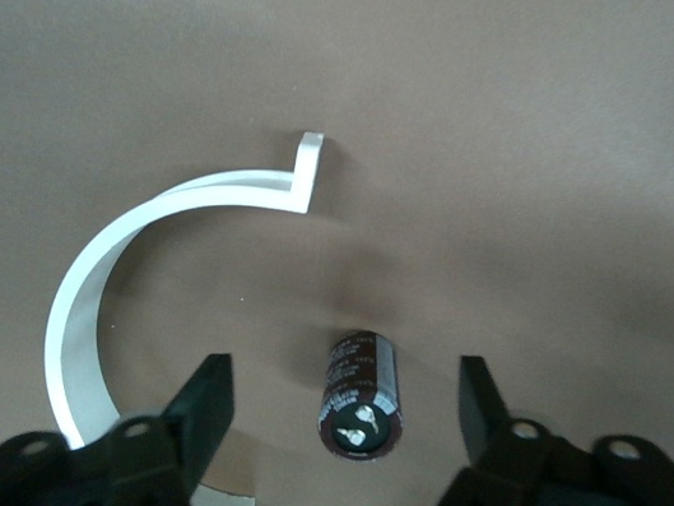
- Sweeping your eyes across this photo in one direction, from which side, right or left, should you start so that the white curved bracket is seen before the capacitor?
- Left.
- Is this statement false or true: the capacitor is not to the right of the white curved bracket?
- False.
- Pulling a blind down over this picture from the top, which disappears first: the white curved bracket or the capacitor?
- The white curved bracket.
